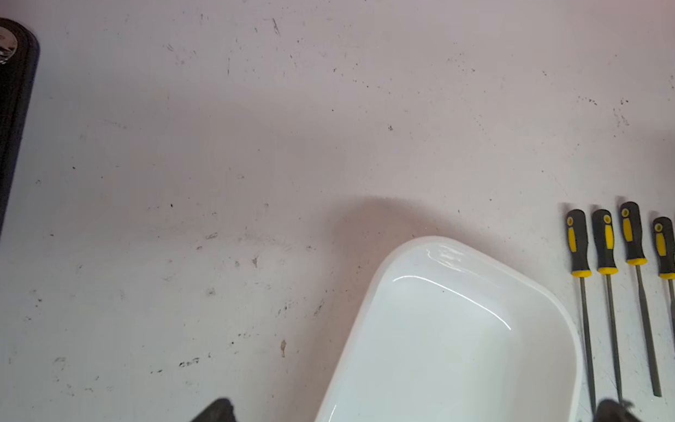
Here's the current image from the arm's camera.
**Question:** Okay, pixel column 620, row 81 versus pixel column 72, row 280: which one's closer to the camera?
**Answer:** pixel column 72, row 280

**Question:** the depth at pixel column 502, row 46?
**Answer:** approximately 379 mm

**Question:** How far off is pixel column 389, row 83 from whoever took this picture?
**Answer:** approximately 350 mm

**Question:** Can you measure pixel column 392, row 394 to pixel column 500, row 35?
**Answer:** approximately 361 mm

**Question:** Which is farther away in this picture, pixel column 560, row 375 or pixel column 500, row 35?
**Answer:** pixel column 500, row 35

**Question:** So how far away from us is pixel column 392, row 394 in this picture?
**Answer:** approximately 274 mm

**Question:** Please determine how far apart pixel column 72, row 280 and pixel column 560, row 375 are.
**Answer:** approximately 341 mm

